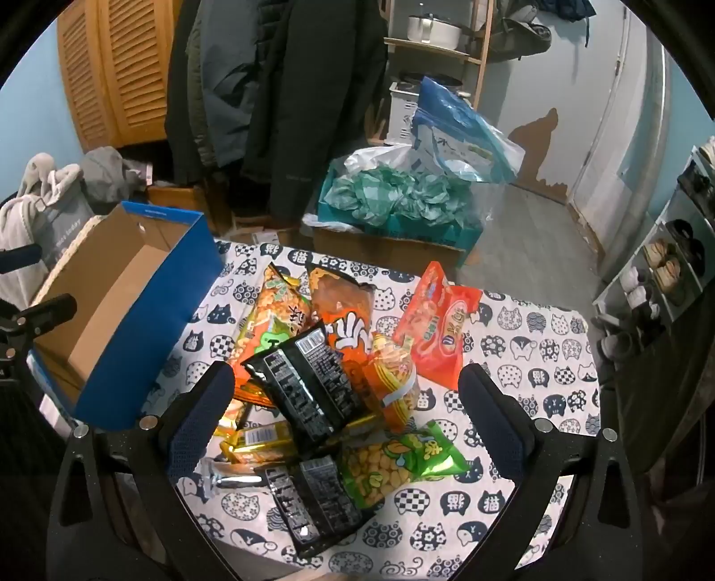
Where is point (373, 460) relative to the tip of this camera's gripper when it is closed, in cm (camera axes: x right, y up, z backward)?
(2.5, -12.5, -9.5)

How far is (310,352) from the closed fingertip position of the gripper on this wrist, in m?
0.122

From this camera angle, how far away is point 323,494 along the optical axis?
0.651 feet

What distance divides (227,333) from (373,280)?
0.215 metres

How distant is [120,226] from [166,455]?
50.2 cm

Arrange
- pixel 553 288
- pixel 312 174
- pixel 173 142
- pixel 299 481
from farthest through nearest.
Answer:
pixel 553 288 → pixel 173 142 → pixel 312 174 → pixel 299 481

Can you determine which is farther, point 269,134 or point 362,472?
point 269,134

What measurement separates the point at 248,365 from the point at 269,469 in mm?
104

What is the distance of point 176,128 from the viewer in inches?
21.09

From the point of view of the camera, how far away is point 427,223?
48.3cm

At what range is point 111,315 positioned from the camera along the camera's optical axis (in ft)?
1.119

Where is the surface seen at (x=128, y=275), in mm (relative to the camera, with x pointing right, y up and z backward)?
(-403, 25, -392)

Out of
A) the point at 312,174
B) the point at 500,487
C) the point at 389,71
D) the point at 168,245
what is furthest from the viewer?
the point at 389,71

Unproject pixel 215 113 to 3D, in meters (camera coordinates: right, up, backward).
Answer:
(-0.310, 0.417, -0.500)

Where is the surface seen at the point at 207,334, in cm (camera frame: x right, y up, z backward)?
(-18.1, -5.9, -32.3)

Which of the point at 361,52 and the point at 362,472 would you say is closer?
the point at 362,472

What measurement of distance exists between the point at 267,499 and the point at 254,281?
11.33 inches

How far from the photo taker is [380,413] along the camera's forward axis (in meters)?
0.252

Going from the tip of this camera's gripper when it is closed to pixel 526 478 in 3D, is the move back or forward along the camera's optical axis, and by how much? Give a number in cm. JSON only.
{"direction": "back", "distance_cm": 8.4}

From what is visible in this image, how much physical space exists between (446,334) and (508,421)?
0.880 feet

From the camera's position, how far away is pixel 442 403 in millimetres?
310

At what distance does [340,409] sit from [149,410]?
9.83 inches

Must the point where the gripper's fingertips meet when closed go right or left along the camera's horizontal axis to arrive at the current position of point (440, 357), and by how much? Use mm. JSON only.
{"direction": "right", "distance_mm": 114}

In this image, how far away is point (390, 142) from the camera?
26.77 inches

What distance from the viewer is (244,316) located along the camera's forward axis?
0.349m

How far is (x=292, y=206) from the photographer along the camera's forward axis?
524 mm
